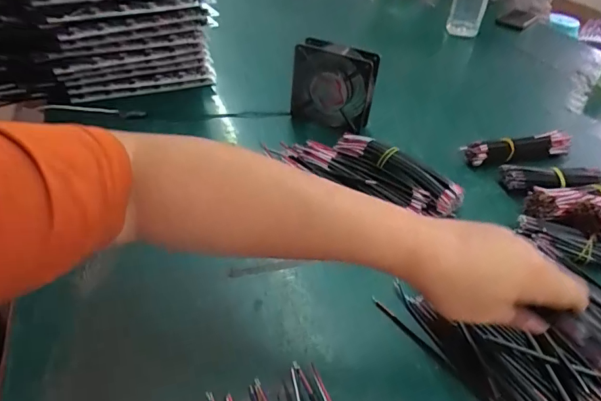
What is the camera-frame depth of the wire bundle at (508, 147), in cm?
65.8
